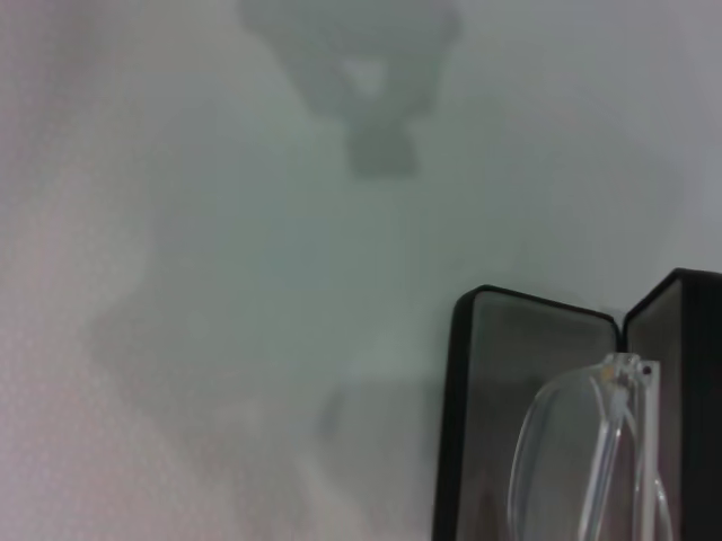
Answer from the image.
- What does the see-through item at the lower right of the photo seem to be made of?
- Clear plastic
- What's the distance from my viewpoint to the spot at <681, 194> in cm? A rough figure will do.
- 33 centimetres
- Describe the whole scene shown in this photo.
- A pale, slightly shiny surface fills most of the view, with blurry grey shadows or reflections across it. At the lower right, a pair of clear glasses is in front of two dark-edged grey panels that look like an open case, partly cut off by the photo's edge.
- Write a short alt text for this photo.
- Clear glasses with what looks like an open black-edged case on a pale surface.
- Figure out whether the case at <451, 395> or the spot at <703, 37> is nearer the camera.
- the case at <451, 395>
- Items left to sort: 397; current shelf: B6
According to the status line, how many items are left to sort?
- 397 items
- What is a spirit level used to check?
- A spirit level is used to check whether a surface is perfectly horizontal or vertical.
